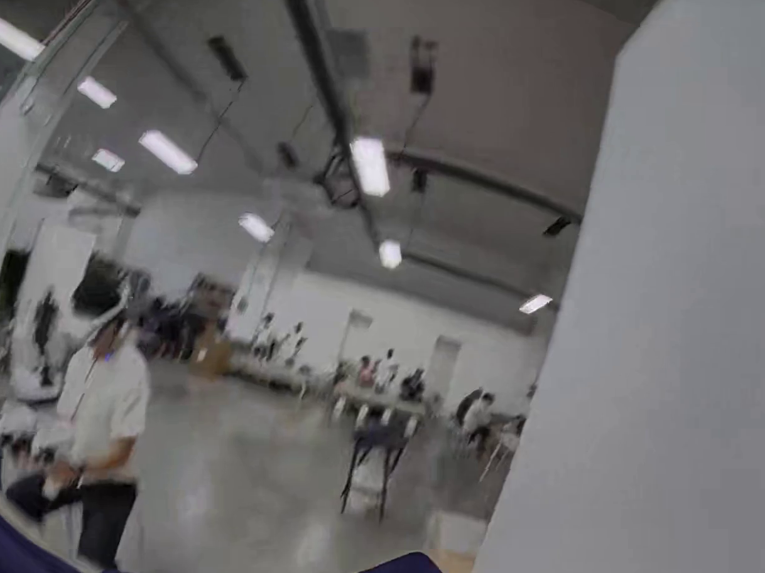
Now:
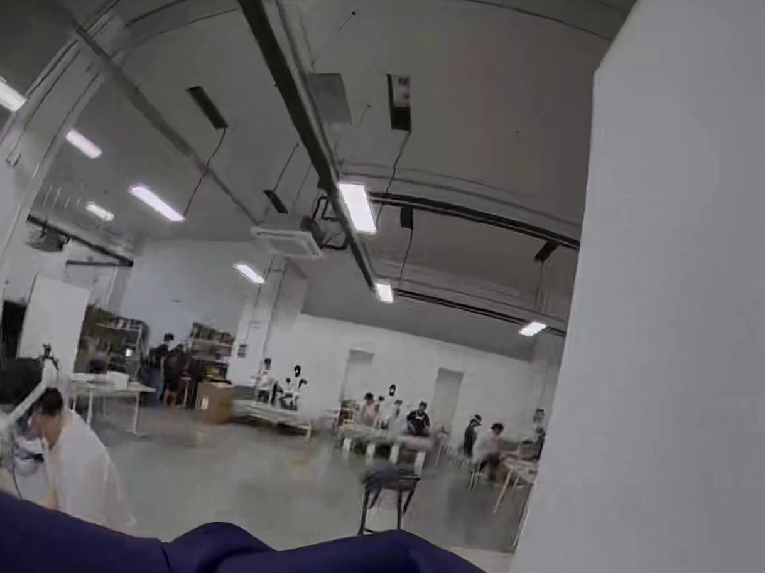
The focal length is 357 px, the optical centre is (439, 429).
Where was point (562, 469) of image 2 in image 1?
[548, 426]
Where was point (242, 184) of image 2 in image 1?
[256, 136]
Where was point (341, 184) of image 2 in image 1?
[357, 142]
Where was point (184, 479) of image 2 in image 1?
[177, 427]
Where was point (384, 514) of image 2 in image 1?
[370, 474]
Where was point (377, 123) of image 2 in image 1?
[398, 85]
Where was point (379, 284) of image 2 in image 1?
[385, 247]
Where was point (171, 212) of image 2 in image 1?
[181, 163]
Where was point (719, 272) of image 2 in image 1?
[711, 243]
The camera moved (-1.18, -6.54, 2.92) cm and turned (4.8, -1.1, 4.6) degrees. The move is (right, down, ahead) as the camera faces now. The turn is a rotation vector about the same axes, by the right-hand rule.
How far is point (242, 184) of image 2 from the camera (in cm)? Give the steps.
In image 1: (256, 136)
Lens distortion: too large to triangulate
Depth ~ 561.9 cm
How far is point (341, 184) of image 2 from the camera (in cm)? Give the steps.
In image 1: (357, 142)
Lens distortion: too large to triangulate
Depth ~ 316.7 cm
